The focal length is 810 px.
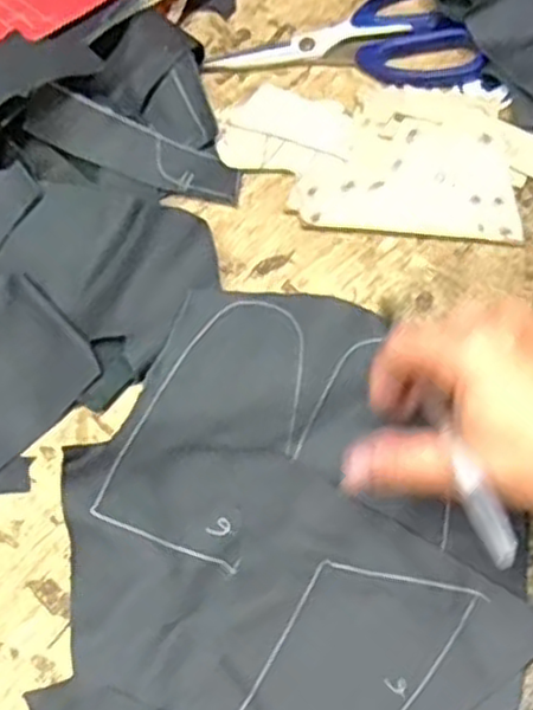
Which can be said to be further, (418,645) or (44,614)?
(44,614)

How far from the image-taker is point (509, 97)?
500mm

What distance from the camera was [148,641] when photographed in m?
0.381

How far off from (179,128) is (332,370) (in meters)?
0.181

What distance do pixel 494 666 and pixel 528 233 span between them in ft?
0.804

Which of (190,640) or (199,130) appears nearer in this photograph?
(190,640)

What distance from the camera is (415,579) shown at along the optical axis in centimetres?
37.5

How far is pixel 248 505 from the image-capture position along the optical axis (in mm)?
406

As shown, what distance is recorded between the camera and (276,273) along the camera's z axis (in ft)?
1.568

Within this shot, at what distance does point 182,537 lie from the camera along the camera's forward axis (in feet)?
1.319

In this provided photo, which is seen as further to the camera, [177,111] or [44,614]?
[177,111]

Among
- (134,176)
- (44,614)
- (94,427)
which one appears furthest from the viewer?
(134,176)

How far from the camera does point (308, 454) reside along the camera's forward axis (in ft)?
1.368

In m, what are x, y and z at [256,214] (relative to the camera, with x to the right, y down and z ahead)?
(-0.004, -0.080, 0.498)

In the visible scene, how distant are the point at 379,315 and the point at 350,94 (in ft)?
0.510

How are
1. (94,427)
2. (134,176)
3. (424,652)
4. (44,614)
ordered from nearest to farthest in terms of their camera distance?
(424,652) → (44,614) → (94,427) → (134,176)

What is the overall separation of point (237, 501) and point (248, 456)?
25 mm

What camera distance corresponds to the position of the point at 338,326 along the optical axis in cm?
44.9

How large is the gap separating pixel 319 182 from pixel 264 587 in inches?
9.55

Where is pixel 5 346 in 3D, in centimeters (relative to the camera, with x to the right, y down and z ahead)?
(-14.0, -0.2, 46.0)

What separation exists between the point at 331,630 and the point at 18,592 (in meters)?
0.160

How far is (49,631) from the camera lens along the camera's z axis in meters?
0.395

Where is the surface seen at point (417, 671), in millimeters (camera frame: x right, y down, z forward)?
(70, 148, 356)
